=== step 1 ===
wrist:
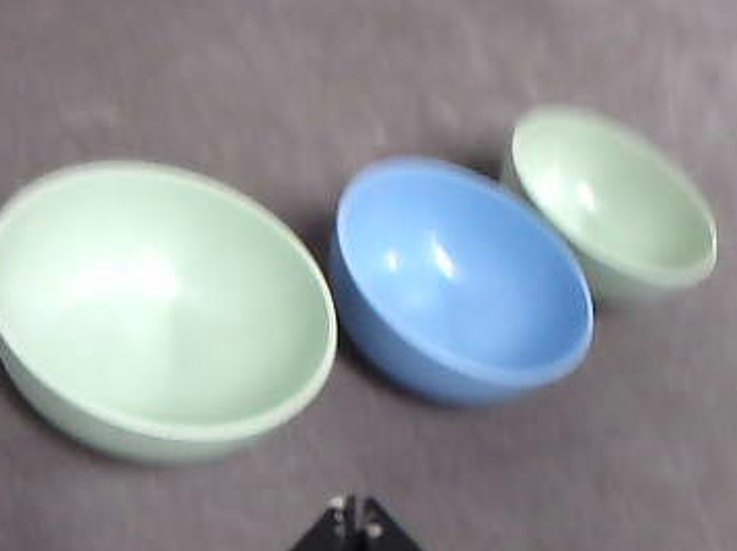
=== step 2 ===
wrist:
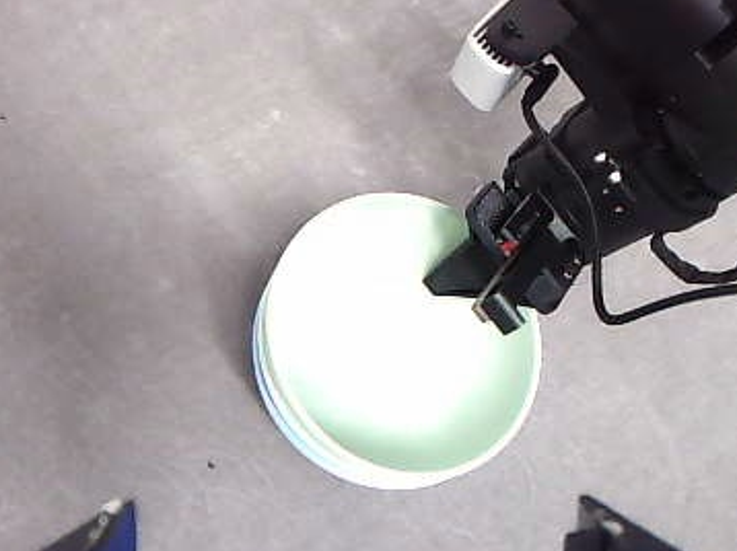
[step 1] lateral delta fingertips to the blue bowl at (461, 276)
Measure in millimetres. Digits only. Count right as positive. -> 57
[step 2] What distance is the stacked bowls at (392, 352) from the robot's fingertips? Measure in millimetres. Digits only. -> 329
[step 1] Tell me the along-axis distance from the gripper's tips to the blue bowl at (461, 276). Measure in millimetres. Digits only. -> 365
